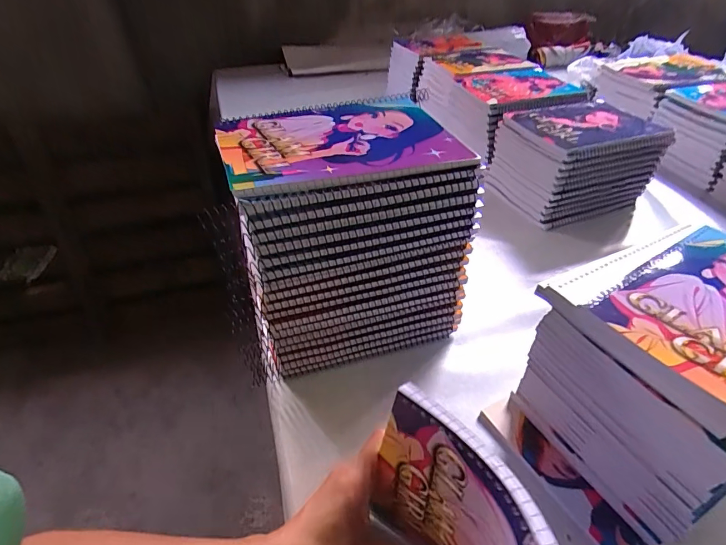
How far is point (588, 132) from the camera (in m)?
0.630
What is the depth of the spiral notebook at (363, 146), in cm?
36.3
